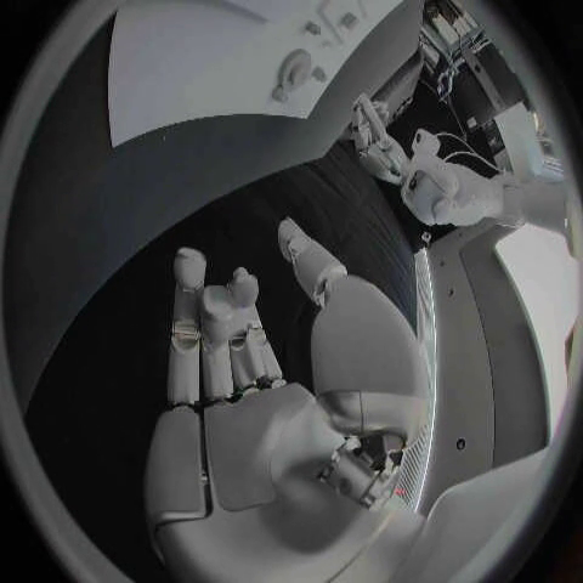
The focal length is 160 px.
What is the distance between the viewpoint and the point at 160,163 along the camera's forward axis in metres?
0.146

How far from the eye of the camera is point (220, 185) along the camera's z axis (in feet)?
0.980

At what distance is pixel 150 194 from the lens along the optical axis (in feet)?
0.538

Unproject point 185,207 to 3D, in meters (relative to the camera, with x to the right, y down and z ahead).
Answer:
(-0.188, -0.124, 0.253)

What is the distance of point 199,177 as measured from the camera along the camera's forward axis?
0.231m

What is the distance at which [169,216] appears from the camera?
0.232 meters

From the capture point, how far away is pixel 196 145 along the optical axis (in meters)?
0.173

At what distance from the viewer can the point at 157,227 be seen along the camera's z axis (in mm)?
221

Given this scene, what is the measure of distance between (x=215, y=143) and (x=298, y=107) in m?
0.192

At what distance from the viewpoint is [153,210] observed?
190mm

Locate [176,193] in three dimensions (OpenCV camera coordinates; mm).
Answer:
(-178, -126, 212)

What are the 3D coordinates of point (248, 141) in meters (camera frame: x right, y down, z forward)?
(-0.074, -0.228, 0.258)

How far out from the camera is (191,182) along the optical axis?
0.222 metres
